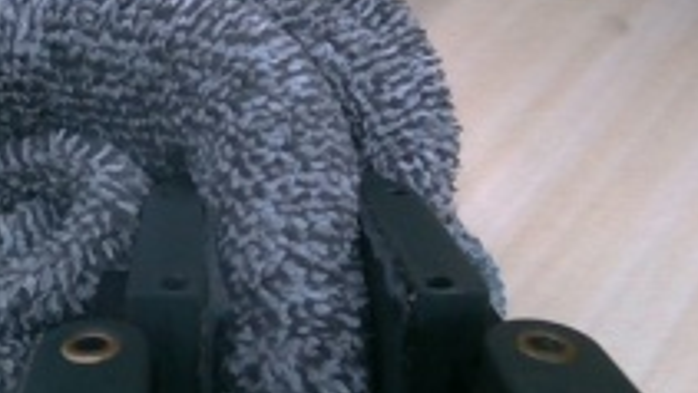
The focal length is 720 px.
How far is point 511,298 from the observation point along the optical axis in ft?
0.459

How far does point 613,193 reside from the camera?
156 mm

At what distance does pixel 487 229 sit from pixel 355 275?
66 mm

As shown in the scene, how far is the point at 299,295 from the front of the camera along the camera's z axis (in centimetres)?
7.9

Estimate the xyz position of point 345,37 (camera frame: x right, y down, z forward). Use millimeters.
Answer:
(-1, -21, 97)

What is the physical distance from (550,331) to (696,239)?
96 millimetres

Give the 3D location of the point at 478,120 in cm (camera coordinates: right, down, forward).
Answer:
(2.5, -1.5, 15.2)

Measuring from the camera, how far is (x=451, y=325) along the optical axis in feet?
0.239

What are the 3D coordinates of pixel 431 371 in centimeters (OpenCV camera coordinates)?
(0.8, 1.7, 7.4)

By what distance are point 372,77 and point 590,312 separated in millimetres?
73

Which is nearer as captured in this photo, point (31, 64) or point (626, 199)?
point (31, 64)

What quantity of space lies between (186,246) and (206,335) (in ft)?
0.033

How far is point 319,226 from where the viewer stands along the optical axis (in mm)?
83

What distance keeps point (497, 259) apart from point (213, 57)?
76 millimetres

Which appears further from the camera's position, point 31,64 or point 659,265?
point 659,265

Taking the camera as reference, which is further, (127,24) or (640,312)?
(640,312)

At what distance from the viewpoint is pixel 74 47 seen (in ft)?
0.277

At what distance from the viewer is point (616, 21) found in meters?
0.173

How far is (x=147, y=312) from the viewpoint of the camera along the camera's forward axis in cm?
6.8

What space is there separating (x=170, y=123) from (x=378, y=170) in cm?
2.8

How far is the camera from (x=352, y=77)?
0.315 feet
